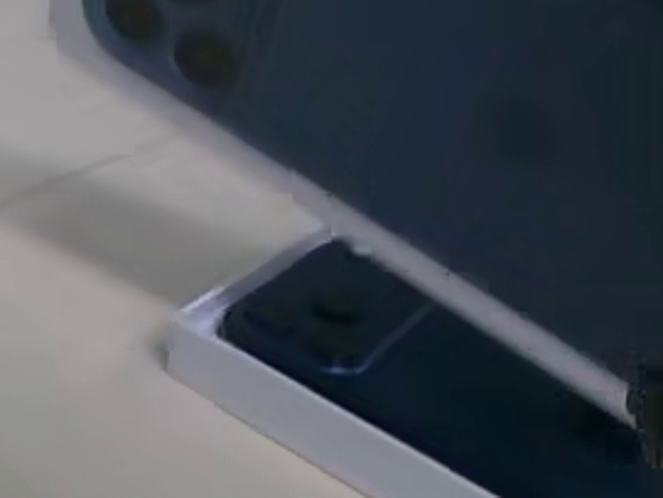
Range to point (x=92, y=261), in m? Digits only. 0.304
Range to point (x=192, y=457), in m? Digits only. 0.240
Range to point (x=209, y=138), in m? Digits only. 0.221
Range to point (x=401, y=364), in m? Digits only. 0.251
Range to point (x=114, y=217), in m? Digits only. 0.328
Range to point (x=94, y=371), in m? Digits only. 0.260
